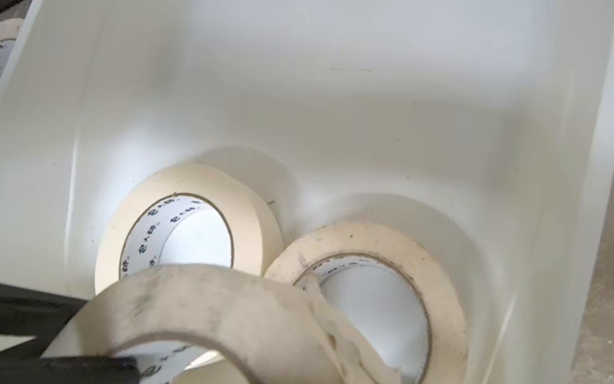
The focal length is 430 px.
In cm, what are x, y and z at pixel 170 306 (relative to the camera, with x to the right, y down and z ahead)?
(-3.4, 2.7, 11.1)

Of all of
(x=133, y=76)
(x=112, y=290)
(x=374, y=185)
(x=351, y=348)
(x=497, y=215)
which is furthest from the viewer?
(x=133, y=76)

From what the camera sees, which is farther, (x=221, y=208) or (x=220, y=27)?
(x=220, y=27)

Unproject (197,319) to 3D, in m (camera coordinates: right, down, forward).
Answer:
(-0.026, 0.029, 0.107)

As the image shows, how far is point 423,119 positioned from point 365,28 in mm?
79

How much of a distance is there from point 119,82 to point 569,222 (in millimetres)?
313

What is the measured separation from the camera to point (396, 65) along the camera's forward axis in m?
0.291

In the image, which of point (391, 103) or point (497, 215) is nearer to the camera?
point (497, 215)

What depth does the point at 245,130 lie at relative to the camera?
1.037 ft

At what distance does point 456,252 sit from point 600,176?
4.08 inches

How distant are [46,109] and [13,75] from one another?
27mm

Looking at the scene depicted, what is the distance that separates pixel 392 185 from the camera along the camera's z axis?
27.2cm

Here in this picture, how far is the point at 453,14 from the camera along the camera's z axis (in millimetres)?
286

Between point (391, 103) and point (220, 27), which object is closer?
point (391, 103)

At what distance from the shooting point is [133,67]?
0.343 metres

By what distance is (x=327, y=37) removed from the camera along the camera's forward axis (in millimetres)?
312

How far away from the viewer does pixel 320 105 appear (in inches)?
11.87

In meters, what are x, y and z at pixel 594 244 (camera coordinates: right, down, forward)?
(0.107, 0.018, 0.155)

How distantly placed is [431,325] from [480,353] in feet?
0.115

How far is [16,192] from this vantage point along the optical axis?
0.928 feet

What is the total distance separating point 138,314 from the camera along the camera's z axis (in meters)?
0.114

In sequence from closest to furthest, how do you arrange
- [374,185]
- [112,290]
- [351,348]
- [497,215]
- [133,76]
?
[351,348], [112,290], [497,215], [374,185], [133,76]

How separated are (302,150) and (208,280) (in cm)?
19.5
